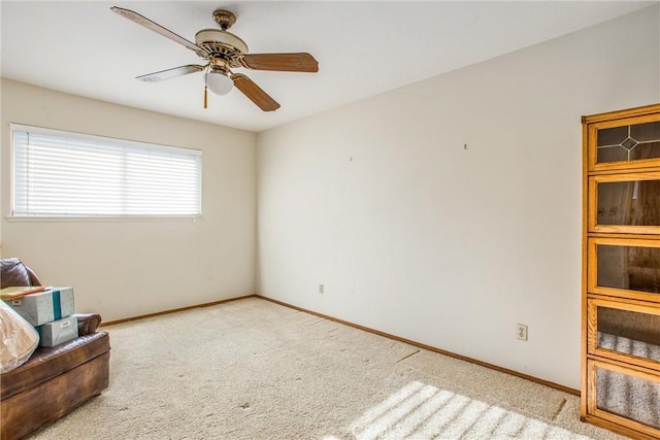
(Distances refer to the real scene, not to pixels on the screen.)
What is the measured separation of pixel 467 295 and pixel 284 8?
2.48m

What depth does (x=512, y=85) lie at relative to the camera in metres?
2.61

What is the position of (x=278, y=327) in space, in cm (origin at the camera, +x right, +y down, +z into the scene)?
(-55, 116, 373)

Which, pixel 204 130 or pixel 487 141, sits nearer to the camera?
pixel 487 141

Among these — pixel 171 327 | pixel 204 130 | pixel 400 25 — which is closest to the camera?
pixel 400 25

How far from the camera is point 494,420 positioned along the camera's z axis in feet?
6.65

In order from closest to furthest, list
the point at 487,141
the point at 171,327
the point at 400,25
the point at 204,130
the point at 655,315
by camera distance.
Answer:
the point at 655,315
the point at 400,25
the point at 487,141
the point at 171,327
the point at 204,130

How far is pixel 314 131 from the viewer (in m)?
4.25

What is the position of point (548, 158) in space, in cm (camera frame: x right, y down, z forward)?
(153, -43, 242)

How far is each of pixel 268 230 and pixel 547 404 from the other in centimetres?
371

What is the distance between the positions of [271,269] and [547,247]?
11.3 feet

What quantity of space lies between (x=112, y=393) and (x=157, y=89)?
266cm

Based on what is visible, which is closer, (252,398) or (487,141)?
(252,398)

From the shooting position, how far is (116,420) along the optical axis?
2.01m

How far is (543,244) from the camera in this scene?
8.02 ft

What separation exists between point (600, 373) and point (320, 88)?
3.03m

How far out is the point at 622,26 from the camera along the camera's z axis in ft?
7.04

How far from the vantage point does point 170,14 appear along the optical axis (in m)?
2.13

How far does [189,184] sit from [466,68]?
11.4ft

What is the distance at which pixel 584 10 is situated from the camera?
2.10 metres

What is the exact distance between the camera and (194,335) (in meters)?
3.46

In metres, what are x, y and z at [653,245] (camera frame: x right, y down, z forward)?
(1.69, 0.13, 1.81)
